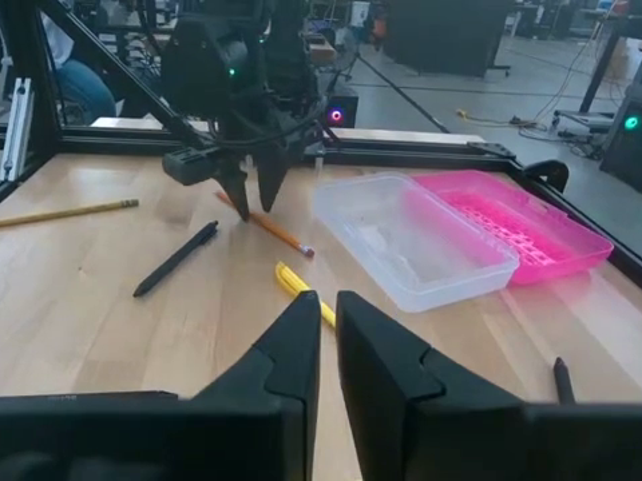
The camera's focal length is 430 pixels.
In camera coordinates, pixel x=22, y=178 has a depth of 54 cm.
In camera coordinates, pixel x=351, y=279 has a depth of 43 cm.
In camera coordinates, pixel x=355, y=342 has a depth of 9 cm.
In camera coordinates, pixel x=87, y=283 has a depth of 38 cm.
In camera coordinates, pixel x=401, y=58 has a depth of 518 cm.
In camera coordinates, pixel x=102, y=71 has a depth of 58 cm.
